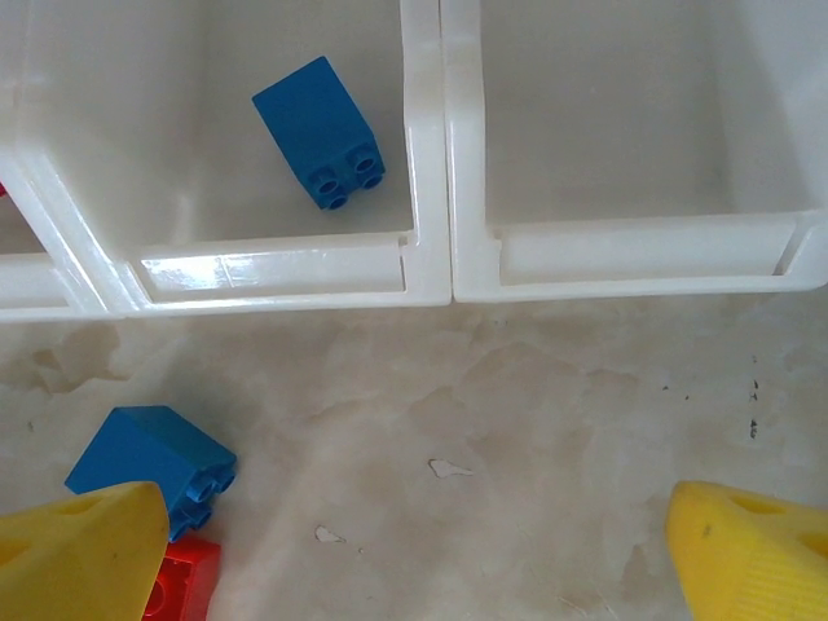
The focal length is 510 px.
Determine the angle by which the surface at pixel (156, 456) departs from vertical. 88°
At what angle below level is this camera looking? 79°
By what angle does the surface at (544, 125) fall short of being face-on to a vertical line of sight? 1°
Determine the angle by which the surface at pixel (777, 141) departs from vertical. 1°
